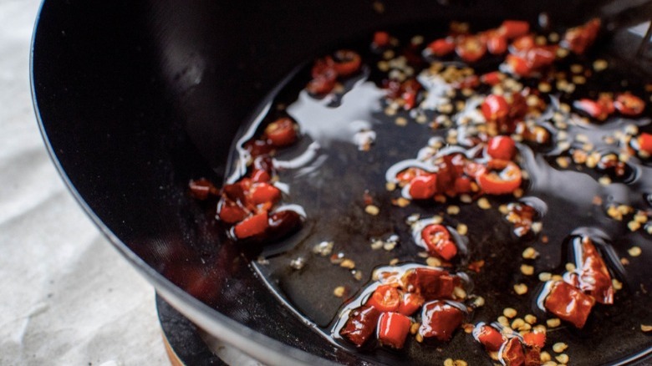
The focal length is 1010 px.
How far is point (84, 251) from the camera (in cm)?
31.2
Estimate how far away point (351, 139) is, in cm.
31.9
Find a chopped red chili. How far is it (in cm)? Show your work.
Pixel: (593, 273)
Opposite edges: (582, 238), (604, 303)
Size in pixels = sqrt((604 - 582)**2 + (303 - 238)**2) = 69 px
Physical size ~ 1.9 cm
Distance = focal length * physical size / size in pixels = 1010 * 1.9 / 69 = 27.8 cm
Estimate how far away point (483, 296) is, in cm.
27.8
